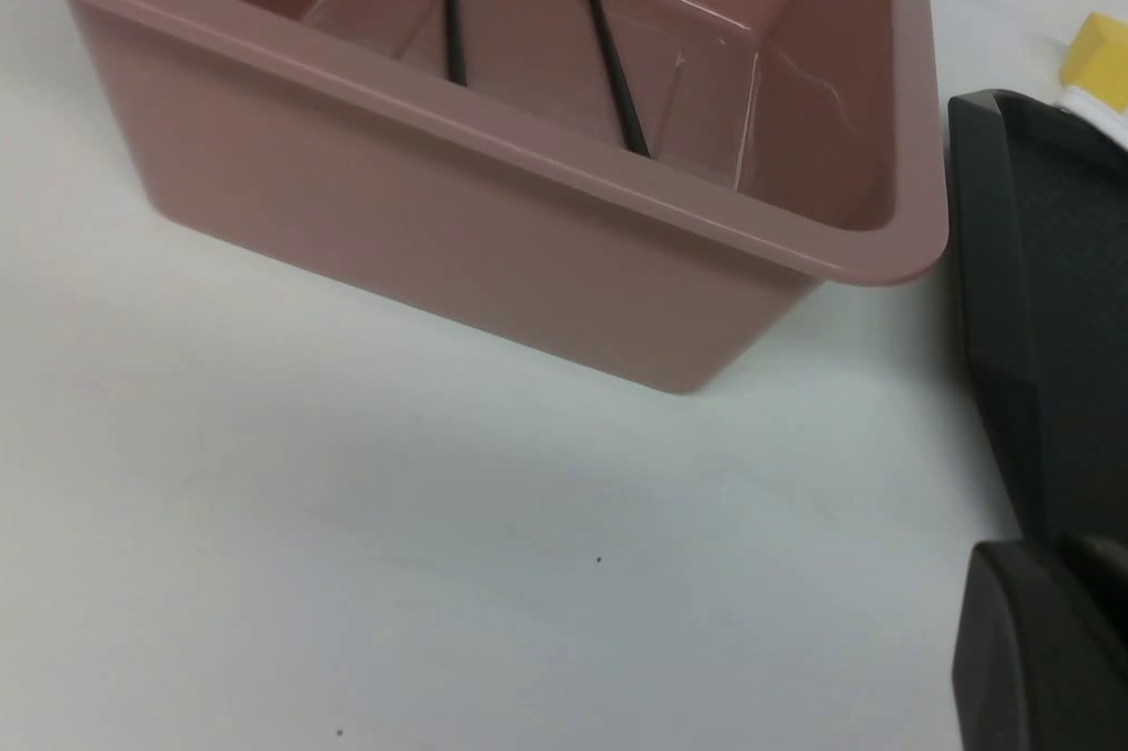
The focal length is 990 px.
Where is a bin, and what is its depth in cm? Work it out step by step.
Location: (446, 222)
Edge pixels: (139, 176), (942, 176)
Apparent span = 942 - 139 = 803 px
Real span ~ 19.8 cm
Depth = focal length * real span / apparent span = 990 * 19.8 / 803 = 24.4 cm
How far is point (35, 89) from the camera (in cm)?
28.8
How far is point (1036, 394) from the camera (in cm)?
30.4
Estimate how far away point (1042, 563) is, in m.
0.11
